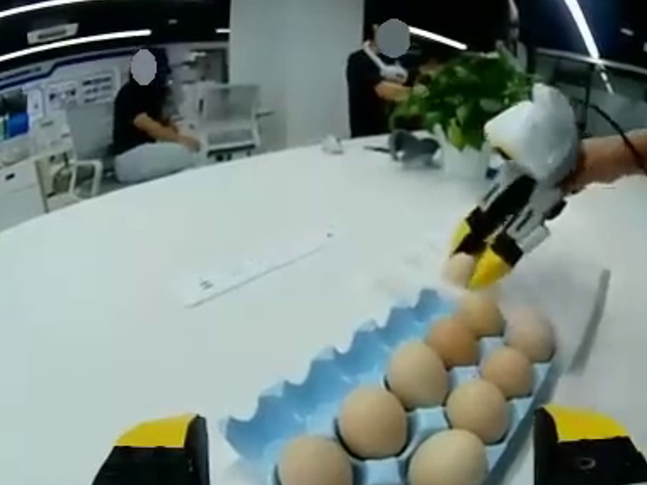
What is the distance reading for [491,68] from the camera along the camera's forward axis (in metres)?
0.711

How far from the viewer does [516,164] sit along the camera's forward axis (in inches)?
11.28

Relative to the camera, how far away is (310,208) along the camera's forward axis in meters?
0.638

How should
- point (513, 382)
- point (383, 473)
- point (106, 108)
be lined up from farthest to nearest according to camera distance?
point (106, 108)
point (513, 382)
point (383, 473)

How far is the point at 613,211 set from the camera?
2.166ft

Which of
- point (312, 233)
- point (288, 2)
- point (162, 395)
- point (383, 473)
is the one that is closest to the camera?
point (383, 473)

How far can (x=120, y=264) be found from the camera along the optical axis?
1.512 feet

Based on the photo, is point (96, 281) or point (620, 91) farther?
point (620, 91)

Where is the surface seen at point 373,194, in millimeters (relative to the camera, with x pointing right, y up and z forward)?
(99, 95, 709)

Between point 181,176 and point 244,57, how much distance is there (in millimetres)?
3118

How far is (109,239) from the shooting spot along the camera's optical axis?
541mm

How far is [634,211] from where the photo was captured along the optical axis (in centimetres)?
66.9

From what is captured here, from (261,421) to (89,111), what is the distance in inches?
92.17

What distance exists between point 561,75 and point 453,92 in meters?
4.539

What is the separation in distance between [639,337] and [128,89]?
2.354 m

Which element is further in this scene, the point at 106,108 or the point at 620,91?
the point at 620,91

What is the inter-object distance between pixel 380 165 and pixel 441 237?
463 mm

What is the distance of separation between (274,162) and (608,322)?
866 mm

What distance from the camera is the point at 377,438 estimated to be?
17.9cm

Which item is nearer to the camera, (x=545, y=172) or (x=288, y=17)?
(x=545, y=172)

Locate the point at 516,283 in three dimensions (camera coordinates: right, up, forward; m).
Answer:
(0.237, -0.050, 0.398)

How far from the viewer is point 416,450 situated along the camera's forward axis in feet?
0.591

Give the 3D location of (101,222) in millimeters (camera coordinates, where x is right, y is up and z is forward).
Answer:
(-439, 41, 613)
